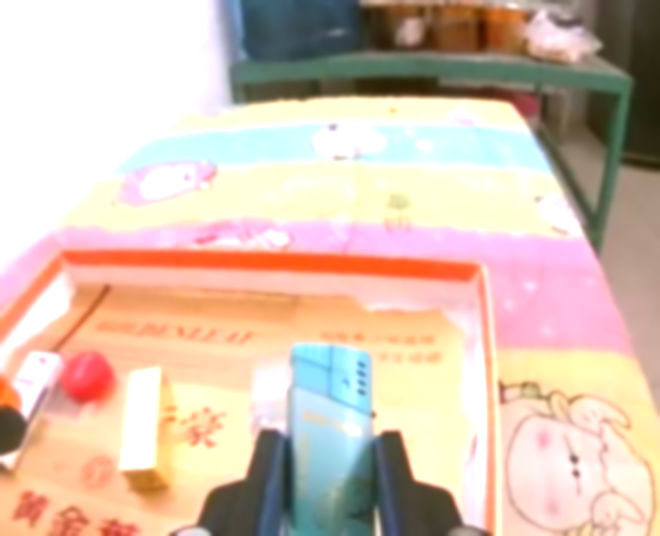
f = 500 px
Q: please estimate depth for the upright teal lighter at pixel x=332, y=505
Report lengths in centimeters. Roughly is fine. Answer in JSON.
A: {"answer_cm": 10}
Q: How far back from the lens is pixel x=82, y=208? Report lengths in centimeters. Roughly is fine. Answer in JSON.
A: {"answer_cm": 48}
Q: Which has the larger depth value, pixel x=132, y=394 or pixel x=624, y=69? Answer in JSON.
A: {"answer": "pixel x=624, y=69"}
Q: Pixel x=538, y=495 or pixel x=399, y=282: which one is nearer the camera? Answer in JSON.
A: {"answer": "pixel x=538, y=495"}
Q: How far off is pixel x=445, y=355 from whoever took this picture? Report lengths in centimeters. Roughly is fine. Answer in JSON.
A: {"answer_cm": 26}
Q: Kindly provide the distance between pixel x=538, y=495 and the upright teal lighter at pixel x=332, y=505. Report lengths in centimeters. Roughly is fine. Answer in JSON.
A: {"answer_cm": 13}
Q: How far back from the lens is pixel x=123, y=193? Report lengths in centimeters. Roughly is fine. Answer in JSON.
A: {"answer_cm": 49}
